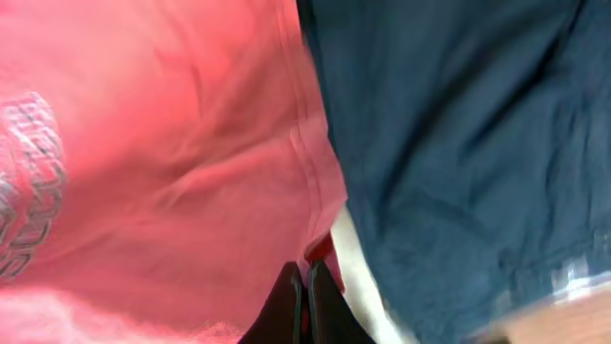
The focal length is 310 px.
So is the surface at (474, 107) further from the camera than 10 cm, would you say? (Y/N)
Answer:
Y
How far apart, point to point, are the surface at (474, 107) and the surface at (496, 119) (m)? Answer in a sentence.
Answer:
As the crow flies, the surface at (474, 107) to the surface at (496, 119) is 0.024 m.
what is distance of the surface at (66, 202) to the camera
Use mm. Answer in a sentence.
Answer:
From the viewpoint of this photo, the surface at (66, 202) is 295 mm away.
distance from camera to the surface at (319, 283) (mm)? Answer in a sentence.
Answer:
The z-distance from the camera to the surface at (319, 283) is 78 mm.
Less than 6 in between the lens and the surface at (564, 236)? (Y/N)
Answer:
N
